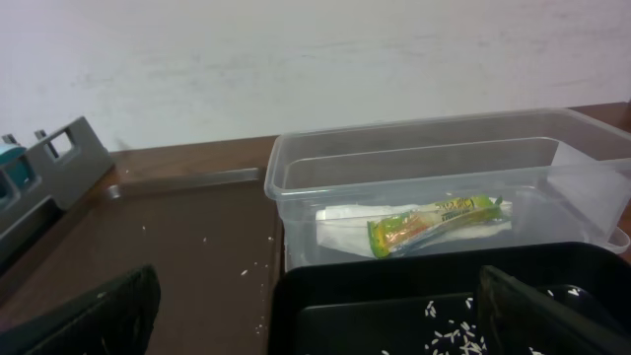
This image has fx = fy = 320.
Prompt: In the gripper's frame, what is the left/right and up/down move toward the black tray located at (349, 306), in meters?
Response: Right 0.032 m, then down 0.150 m.

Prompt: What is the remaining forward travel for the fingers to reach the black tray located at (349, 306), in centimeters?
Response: 13.7 cm.

